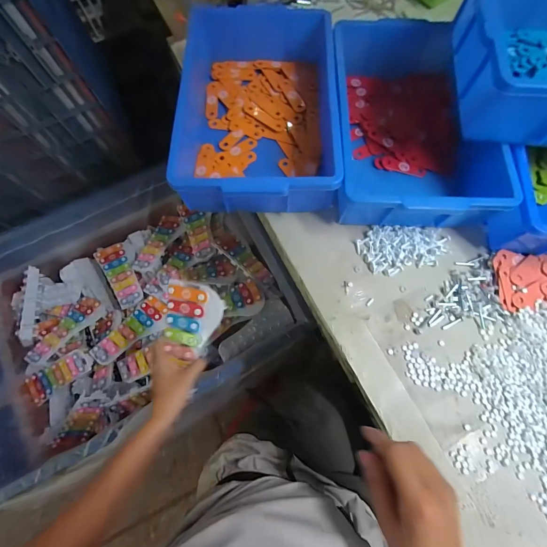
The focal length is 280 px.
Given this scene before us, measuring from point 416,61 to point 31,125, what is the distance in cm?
91.1

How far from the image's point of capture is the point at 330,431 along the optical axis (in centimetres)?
44.2

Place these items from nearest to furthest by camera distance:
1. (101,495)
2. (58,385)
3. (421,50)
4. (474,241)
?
1. (101,495)
2. (474,241)
3. (421,50)
4. (58,385)

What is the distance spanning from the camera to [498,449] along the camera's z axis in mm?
373

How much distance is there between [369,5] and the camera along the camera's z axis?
645 millimetres

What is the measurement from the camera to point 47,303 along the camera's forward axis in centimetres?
89.5

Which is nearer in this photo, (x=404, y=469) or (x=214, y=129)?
(x=404, y=469)

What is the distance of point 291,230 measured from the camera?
0.47 meters

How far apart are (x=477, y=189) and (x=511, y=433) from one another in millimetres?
353

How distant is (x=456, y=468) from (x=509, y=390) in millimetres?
133

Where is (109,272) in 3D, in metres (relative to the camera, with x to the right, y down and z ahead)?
(-0.533, -0.004, 0.912)

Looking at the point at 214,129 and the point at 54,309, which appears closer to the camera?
the point at 214,129

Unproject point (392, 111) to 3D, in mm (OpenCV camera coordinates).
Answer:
(226, -307, 531)

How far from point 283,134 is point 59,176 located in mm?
799

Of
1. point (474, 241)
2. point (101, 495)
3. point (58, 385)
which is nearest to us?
point (101, 495)

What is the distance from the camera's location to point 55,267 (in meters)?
0.96

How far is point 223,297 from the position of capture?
831 millimetres

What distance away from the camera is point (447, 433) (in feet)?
1.24

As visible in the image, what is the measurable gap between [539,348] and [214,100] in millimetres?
685

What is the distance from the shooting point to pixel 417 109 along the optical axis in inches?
20.83

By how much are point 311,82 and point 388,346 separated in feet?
1.64

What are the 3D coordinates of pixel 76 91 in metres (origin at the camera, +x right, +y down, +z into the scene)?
(-0.496, -0.458, 0.707)
